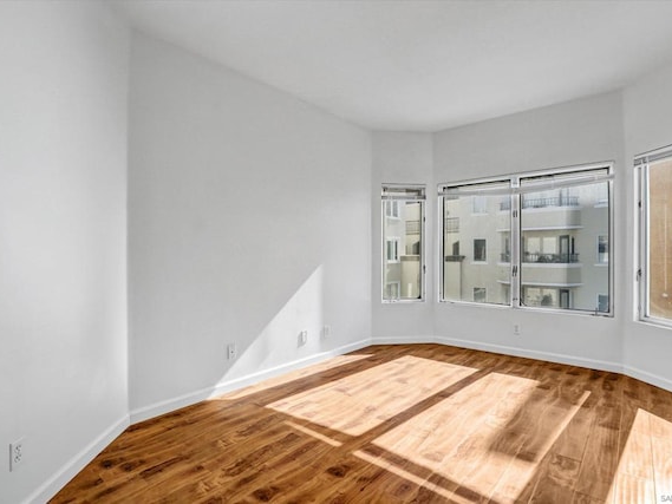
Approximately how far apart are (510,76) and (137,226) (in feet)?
11.5

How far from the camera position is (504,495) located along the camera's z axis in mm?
2018

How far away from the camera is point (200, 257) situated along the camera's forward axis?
131 inches

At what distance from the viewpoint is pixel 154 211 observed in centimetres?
303

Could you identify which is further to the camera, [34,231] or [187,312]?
[187,312]

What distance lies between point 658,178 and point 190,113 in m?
4.31

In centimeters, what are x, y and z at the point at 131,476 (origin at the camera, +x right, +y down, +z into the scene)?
(-114, 126, 224)

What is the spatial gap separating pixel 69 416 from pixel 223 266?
1595 mm

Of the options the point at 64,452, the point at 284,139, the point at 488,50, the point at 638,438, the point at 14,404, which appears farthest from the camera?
the point at 284,139

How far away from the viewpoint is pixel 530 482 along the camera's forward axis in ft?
7.00

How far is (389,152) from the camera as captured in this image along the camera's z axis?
5.40m

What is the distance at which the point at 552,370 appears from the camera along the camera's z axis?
4189 mm

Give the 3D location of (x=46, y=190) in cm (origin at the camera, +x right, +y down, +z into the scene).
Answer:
(-148, -31, 205)

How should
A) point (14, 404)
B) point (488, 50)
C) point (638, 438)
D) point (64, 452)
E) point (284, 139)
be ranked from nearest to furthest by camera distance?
point (14, 404), point (64, 452), point (638, 438), point (488, 50), point (284, 139)

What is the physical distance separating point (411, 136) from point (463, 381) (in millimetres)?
3277

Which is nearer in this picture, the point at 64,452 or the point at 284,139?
the point at 64,452

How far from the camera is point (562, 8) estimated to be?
2.64 meters

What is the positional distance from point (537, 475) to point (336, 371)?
2296mm

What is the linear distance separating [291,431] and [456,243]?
11.6ft

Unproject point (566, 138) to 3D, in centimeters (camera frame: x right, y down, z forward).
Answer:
(258, -127, 438)

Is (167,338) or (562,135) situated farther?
(562,135)

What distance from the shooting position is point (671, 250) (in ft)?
11.7

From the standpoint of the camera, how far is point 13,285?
1.83m
